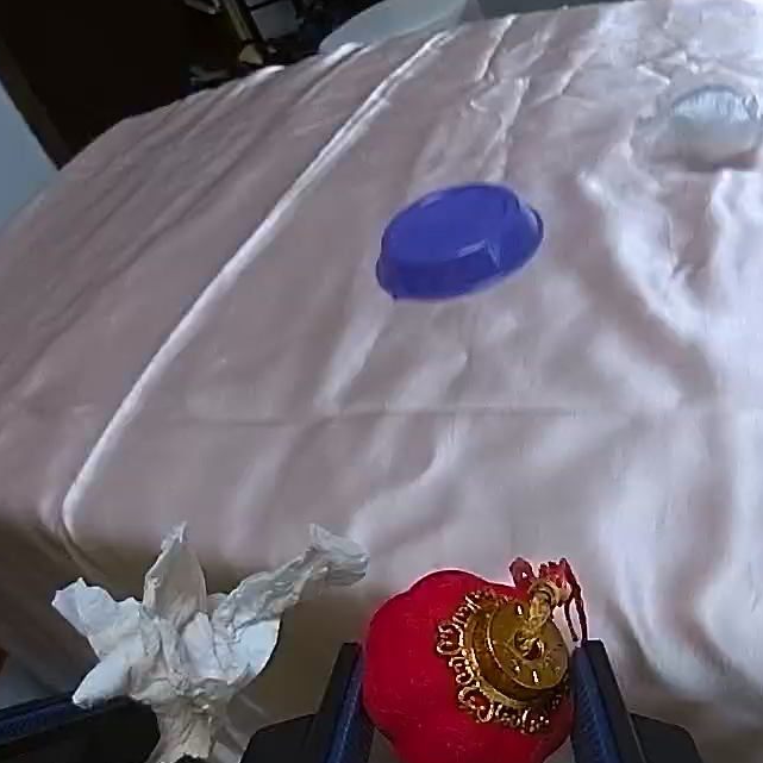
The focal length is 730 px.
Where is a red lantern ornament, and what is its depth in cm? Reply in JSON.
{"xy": [468, 663], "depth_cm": 10.5}
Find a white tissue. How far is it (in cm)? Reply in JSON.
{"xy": [183, 648], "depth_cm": 17.0}
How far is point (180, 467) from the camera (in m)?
0.276
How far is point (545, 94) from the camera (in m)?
0.399
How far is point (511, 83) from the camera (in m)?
0.423
